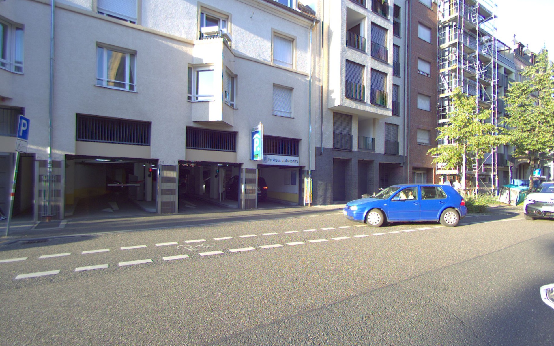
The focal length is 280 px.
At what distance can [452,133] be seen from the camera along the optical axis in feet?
50.2

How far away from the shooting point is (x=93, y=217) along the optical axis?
34.3ft

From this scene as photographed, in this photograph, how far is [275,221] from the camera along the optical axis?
10236 millimetres

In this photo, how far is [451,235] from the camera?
7581 millimetres

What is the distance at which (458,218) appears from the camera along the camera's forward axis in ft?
32.0

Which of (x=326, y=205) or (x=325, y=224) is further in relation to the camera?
(x=326, y=205)

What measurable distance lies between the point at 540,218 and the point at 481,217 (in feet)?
7.63

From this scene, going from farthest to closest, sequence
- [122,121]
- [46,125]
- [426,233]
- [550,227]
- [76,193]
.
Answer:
[76,193] → [122,121] → [46,125] → [550,227] → [426,233]

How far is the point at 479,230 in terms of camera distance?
8.34 m

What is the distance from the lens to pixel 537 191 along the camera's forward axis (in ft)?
37.9

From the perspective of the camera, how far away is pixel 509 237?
7.20 m

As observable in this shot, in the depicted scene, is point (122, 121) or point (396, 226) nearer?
point (396, 226)

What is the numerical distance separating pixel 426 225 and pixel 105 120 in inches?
572

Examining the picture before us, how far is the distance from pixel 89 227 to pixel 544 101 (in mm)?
27234

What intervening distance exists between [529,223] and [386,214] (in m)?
4.93

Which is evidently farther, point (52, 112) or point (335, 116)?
point (335, 116)

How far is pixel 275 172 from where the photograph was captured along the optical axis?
19.5 metres

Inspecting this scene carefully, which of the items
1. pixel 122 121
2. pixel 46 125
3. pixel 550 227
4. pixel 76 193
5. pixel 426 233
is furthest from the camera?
pixel 76 193

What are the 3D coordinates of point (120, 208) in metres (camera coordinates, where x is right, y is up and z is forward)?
(-7.17, -1.46, 12.87)

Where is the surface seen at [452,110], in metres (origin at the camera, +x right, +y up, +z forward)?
(9.77, 3.50, 15.99)

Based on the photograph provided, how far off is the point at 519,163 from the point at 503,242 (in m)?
38.3

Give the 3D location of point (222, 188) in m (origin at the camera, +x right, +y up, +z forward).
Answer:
(-3.43, -0.77, 17.21)

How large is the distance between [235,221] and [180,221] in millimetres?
1991
